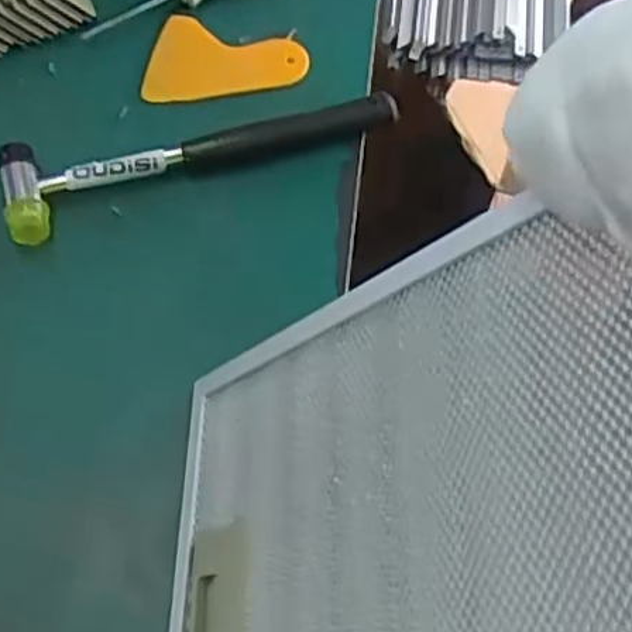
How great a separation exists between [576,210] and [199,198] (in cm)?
32.7

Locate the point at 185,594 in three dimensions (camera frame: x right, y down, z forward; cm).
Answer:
(-6.4, 13.6, 40.3)

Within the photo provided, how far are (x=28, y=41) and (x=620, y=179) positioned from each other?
44.9cm

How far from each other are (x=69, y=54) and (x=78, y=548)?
32.0 centimetres

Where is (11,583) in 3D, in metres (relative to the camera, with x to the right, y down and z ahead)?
(-0.160, 0.141, 0.428)

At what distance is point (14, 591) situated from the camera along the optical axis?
1.397 ft

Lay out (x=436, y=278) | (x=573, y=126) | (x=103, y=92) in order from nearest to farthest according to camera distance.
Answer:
(x=573, y=126), (x=436, y=278), (x=103, y=92)

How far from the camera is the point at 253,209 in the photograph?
1.808ft

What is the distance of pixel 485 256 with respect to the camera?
300 millimetres

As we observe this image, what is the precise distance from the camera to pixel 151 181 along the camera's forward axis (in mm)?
517

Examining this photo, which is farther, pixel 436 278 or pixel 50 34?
pixel 50 34

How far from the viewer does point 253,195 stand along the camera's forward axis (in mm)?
543

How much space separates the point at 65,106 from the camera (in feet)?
1.768

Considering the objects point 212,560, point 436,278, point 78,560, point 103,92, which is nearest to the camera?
point 436,278

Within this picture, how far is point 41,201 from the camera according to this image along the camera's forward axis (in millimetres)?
490

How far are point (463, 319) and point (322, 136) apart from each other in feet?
0.837

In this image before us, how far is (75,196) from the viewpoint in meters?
0.507

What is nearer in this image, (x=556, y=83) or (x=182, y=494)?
(x=556, y=83)

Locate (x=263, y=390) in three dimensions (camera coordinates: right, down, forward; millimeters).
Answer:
(-25, 35, 402)

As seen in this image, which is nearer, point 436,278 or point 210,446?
point 436,278

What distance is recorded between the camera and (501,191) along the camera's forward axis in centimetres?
98.6

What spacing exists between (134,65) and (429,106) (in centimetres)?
46.8

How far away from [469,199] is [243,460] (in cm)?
74.6
